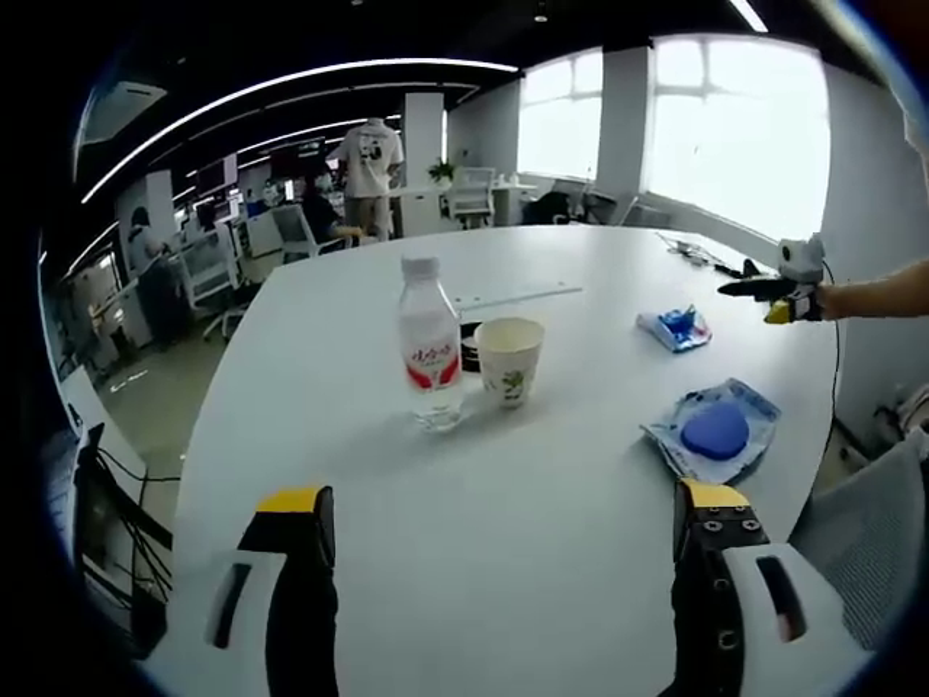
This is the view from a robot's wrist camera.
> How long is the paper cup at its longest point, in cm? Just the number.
9.5
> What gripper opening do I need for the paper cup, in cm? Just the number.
5.5
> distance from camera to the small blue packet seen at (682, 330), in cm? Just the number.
47.5
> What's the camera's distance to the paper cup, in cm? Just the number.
32.7
